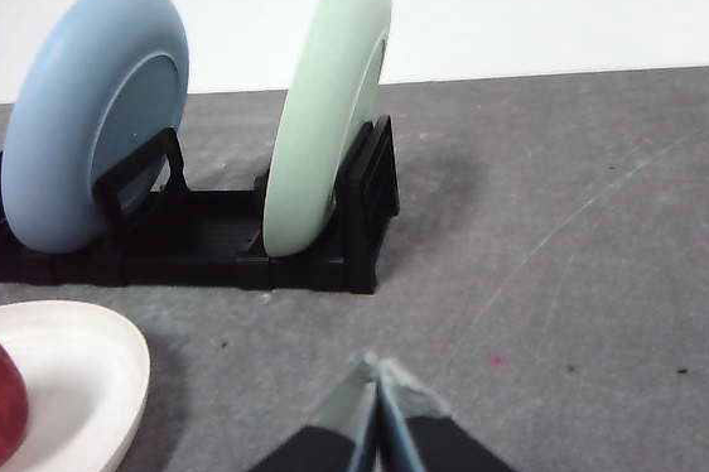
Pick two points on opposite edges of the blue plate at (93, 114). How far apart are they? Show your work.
Real size ≈ 17.9 cm
Opposite edges: (10, 229), (170, 0)
Size in the image = sqrt((170 - 10)^2 + (229 - 0)^2) = 279 px
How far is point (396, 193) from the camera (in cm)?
44.8
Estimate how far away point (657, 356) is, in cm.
29.4
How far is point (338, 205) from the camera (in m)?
0.339
